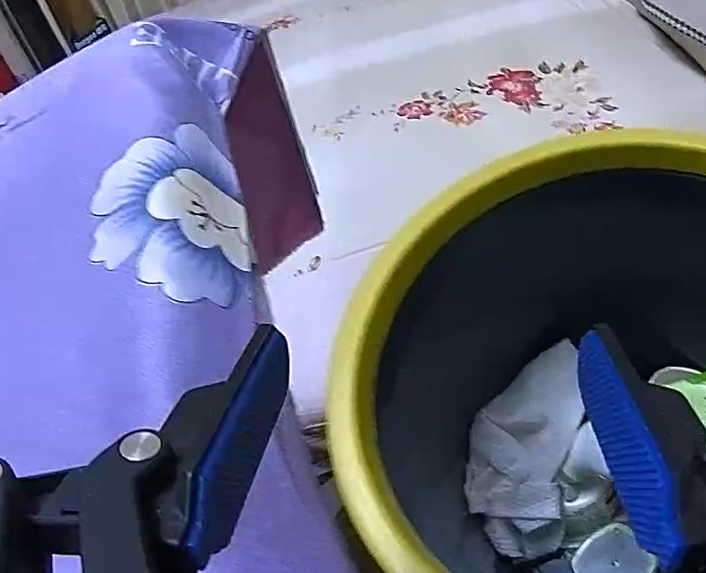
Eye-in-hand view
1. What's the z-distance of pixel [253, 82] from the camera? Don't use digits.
forty-four centimetres
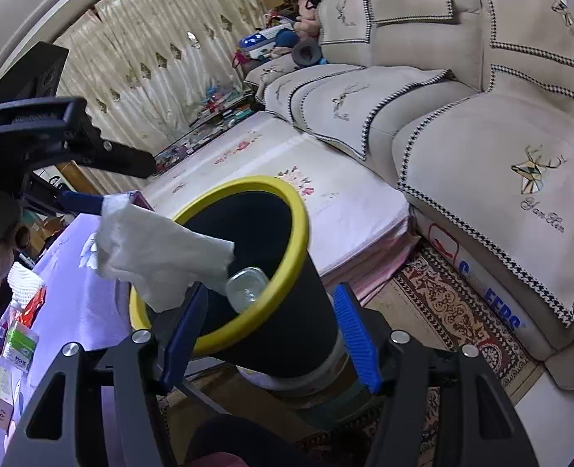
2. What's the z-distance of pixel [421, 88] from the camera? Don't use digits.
seventy-two centimetres
